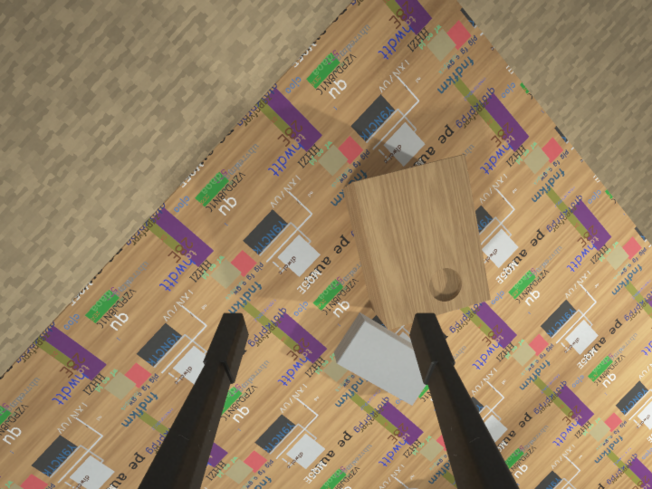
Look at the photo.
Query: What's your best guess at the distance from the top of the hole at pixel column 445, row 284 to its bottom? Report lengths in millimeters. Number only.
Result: 5
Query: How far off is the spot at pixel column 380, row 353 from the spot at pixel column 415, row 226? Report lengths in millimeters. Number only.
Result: 147
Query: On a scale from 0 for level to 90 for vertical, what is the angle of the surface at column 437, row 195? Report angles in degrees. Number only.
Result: 0
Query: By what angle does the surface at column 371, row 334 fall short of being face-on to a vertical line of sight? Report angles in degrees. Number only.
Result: 0
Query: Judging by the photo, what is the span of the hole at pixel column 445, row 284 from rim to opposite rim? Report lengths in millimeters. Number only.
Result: 33
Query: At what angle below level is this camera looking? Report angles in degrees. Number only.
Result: 82
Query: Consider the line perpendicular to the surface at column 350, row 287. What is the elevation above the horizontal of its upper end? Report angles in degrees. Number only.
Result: 90
